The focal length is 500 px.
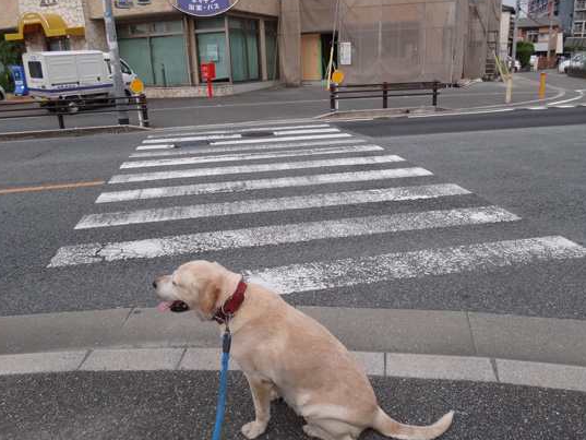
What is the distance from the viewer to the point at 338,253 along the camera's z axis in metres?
5.18

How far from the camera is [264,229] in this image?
590 centimetres

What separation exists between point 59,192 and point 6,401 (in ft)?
17.3

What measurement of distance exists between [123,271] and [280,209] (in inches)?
92.8

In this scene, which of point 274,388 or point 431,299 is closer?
point 274,388

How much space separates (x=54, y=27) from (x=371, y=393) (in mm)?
29972

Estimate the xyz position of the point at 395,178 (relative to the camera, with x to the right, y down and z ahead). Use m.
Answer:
(1.64, -0.66, 7.93)

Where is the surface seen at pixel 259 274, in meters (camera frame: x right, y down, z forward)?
(-0.32, 0.52, 4.73)

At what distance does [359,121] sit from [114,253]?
1133 centimetres

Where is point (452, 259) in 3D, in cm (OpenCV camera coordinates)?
(159, 39, 491)

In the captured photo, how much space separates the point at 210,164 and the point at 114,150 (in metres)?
3.23

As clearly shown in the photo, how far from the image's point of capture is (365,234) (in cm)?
567

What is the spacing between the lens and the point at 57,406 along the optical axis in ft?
10.1

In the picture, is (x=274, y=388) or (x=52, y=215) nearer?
(x=274, y=388)

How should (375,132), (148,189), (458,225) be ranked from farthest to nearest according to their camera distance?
1. (375,132)
2. (148,189)
3. (458,225)

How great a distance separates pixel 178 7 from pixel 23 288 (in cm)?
2354

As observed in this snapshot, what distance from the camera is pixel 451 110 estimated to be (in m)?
17.1

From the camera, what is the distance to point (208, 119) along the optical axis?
17283mm

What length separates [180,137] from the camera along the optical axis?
13.5 m

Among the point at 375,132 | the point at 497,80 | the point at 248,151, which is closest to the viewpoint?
the point at 248,151

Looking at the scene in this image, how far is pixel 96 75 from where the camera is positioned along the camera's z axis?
21964mm

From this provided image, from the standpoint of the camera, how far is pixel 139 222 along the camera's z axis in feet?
20.6

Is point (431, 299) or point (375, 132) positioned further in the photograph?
point (375, 132)
